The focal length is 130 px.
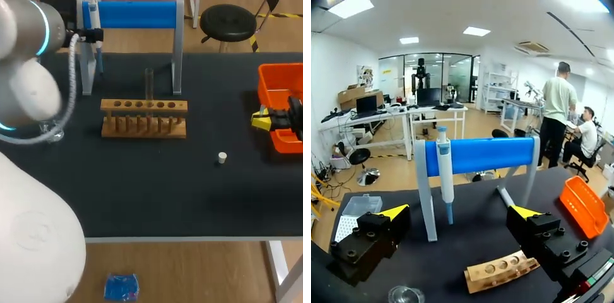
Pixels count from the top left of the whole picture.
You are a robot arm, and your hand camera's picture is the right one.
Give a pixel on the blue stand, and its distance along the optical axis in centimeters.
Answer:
[479, 155], 27.6 centimeters

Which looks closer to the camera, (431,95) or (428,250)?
(428,250)

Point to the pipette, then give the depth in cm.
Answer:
(445,171), 23.2 cm

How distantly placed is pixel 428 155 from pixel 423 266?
29.3cm

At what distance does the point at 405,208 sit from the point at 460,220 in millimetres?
341

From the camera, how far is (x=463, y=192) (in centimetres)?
49.0

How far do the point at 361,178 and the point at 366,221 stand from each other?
191.6cm

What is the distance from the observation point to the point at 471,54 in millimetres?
4608

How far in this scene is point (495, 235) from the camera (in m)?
0.34

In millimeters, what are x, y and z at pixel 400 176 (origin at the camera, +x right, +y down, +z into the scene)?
(-799, 328, 1592)

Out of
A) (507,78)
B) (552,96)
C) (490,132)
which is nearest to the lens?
(552,96)

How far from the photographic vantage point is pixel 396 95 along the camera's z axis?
4.77 metres

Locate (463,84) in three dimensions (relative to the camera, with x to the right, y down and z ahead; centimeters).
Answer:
(6.2, -296.3, 537.8)

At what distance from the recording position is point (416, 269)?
229 mm

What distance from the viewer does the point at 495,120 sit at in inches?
150.05

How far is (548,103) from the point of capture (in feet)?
4.90

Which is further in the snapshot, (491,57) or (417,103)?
(491,57)

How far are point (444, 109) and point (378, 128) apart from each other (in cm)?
235.0

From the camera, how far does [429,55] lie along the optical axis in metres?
4.37
